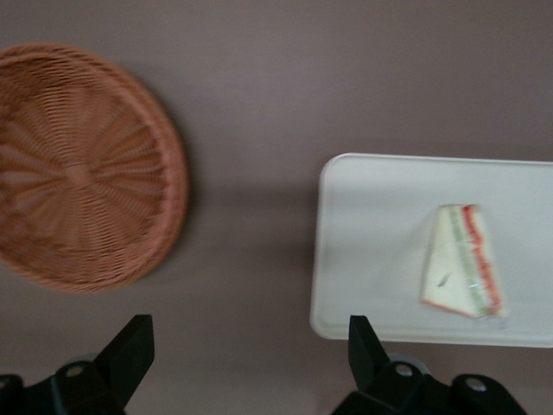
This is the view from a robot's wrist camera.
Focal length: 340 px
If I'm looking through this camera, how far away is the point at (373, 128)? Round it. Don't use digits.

Forty-two centimetres.

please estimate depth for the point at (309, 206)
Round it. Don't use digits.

Forty-five centimetres.

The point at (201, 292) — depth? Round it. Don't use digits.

Forty-eight centimetres.

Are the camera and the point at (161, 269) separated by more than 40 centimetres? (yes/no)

Yes.

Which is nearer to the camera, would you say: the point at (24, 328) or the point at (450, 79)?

The point at (450, 79).

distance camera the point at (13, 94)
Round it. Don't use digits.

Forty centimetres.

